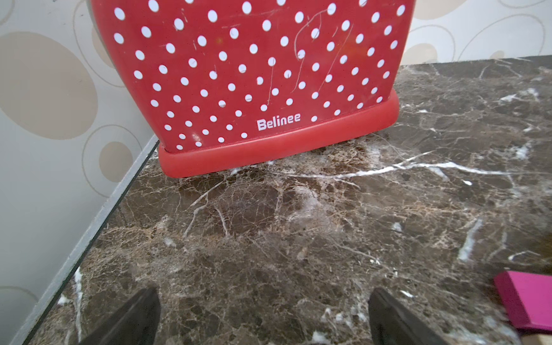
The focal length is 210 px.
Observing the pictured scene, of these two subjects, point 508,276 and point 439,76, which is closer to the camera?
point 508,276

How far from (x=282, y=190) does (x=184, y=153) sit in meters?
0.110

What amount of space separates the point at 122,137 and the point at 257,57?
0.278 meters

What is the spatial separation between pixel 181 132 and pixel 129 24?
8.5cm

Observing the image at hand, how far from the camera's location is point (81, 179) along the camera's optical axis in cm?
26.3

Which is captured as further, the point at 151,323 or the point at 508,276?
the point at 508,276

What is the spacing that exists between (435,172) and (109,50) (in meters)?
0.301

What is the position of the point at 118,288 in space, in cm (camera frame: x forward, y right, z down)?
(17.7, -14.0, 9.7)

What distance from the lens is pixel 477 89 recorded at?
0.959 ft

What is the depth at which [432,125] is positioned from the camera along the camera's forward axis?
0.859 feet

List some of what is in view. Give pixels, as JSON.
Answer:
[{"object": "pink block", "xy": [534, 302]}]

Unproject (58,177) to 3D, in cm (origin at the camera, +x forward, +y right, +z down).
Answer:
(23.7, -26.1, 0.5)

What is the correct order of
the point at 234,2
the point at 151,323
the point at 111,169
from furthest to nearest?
the point at 111,169
the point at 234,2
the point at 151,323

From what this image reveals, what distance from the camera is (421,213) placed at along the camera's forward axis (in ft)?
0.634

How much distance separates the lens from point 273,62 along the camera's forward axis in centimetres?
17.5

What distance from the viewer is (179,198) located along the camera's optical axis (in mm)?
234

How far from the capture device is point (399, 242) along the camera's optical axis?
179 millimetres

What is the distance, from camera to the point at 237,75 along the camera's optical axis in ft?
0.578
